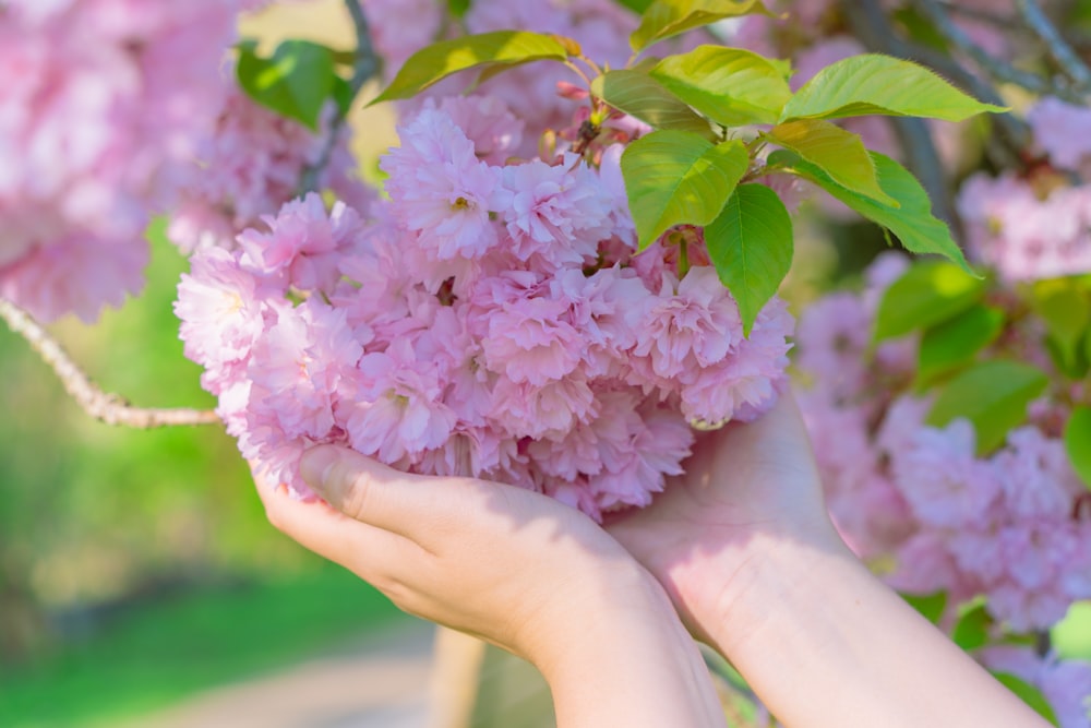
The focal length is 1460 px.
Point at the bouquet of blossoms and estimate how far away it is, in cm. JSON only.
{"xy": [478, 324], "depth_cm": 58.9}
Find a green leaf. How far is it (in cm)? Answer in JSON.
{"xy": [882, 93], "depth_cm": 54.6}
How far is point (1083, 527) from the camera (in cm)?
83.6
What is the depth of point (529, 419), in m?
0.59
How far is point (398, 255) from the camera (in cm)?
60.7
